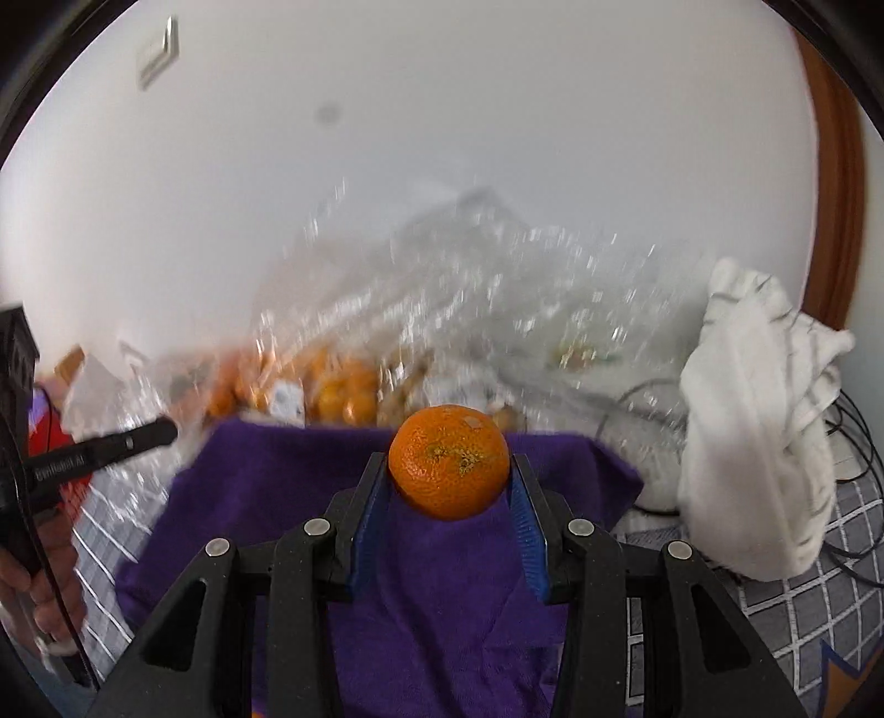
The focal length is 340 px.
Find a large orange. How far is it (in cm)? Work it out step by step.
Position in the image: (449, 454)
Opposite edges: (396, 433), (502, 488)
Size in the image = sqrt((502 - 396)^2 + (488 - 433)^2) = 119 px
Real size: about 4.0 cm
Distance = focal length * real size / size in the image = 340 * 4.0 / 119 = 11.4 cm
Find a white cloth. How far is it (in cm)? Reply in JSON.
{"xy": [735, 429], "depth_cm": 14.1}
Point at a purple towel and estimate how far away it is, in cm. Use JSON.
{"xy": [449, 634], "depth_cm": 14.8}
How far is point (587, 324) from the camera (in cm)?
26.4
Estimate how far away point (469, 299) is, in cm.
27.6
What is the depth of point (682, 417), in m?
0.225
